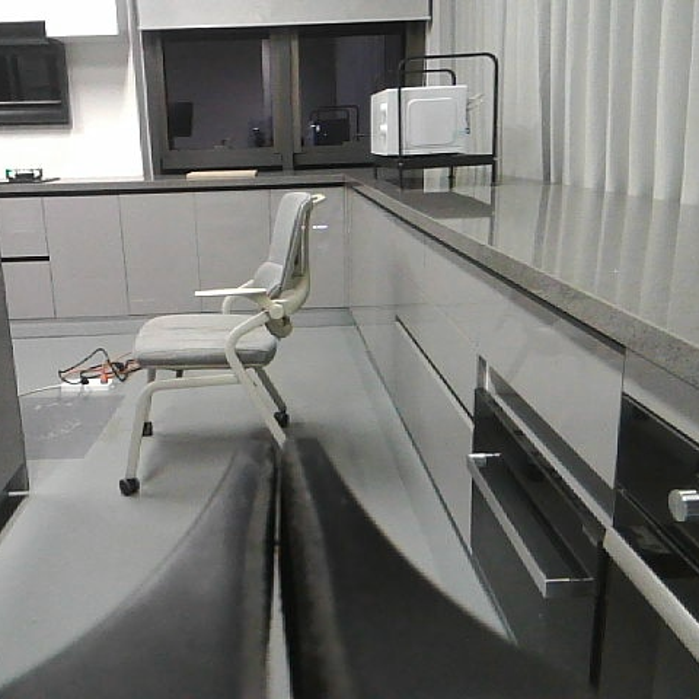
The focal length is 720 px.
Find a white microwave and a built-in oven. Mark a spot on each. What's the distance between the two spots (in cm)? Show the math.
White microwave: at (434, 120), depth ≈ 273.5 cm
Built-in oven: at (683, 539), depth ≈ 73.7 cm
Gap across the image ≈ 98.3 cm
Depth gap = 273.5 − 73.7 = 199.8 cm
Total distance = √(gap across the image² + depth gap²) = √(98.3² + 199.8²) = 222.7 cm
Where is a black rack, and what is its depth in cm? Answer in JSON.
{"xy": [402, 160], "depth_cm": 268.0}
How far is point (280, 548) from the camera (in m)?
0.111
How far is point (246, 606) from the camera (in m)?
0.071
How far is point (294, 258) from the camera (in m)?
2.163
